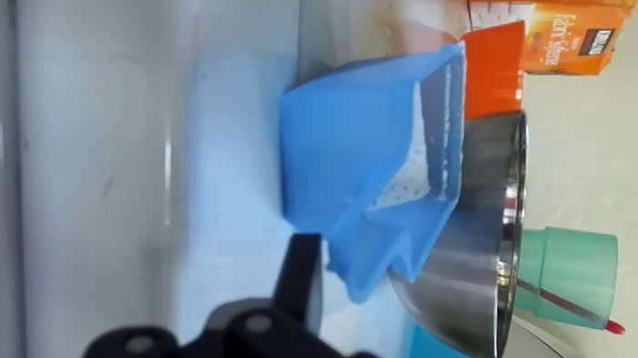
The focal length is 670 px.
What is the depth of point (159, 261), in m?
0.148
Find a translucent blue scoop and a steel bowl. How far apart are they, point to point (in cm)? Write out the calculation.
Translucent blue scoop: pixel (369, 120), depth ≈ 18.5 cm
Steel bowl: pixel (458, 296), depth ≈ 27.7 cm
Difference across the image ≈ 7.5 cm
Depth difference = 27.7 − 18.5 = 9.2 cm
Straight-line distance = √(difference across the image² + depth difference²) = √(7.5² + 9.2²) = 11.9 cm
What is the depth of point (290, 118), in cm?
20.0
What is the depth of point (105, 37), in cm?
14.1
